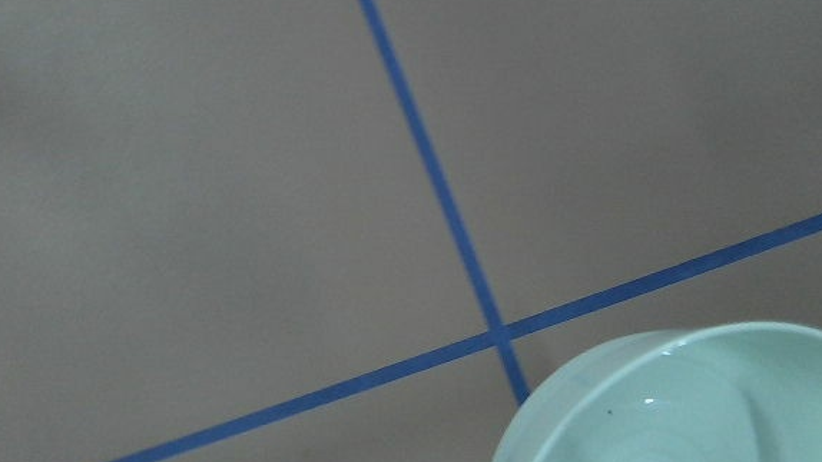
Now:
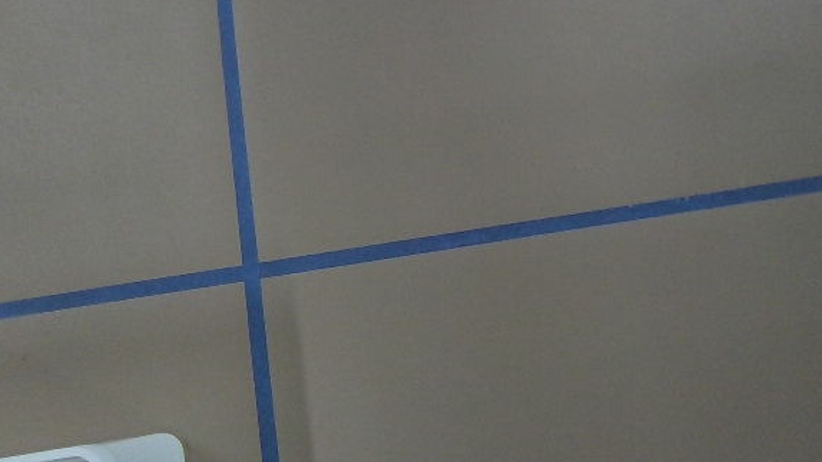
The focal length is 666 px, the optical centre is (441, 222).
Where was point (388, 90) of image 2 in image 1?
[592, 135]
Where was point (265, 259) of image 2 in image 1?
[509, 321]
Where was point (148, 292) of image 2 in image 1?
[405, 373]
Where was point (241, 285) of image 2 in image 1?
[493, 350]
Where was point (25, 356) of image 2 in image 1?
[303, 455]
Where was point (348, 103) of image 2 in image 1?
[555, 155]
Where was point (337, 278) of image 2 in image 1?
[584, 326]
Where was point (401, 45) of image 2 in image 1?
[594, 88]
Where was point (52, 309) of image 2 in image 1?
[318, 405]
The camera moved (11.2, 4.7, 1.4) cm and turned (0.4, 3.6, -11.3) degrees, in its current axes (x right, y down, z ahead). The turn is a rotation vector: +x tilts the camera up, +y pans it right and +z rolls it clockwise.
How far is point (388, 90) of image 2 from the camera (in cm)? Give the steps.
Match in image 1: (592, 135)
Lens distortion: small
Corrected for the turn = (592, 135) rotated by (-0.4, -3.6, 11.3) degrees = (562, 168)
Shift in x = 562 - 388 = 174 px
Pixels from centre = 562 - 441 = 121 px
Depth = (focal length * move right - pixels from centre * move ahead) / shift = (666 * 11.2 - 121 * 1.4) / 174 = (7459.2 - 169.4) / 174 = 7289.8 / 174 = 41.9 cm
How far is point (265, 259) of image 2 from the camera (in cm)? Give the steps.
Match in image 1: (509, 321)
Lens distortion: small
Corrected for the turn = (509, 321) rotated by (-0.4, -3.6, 11.3) degrees = (446, 333)
Shift in x = 446 - 265 = 181 px
Pixels from centre = 446 - 441 = 5 px
Depth = (focal length * move right - pixels from centre * move ahead) / shift = (666 * 11.2 - 5 * 1.4) / 181 = (7459.2 - 7) / 181 = 7452.2 / 181 = 41.2 cm
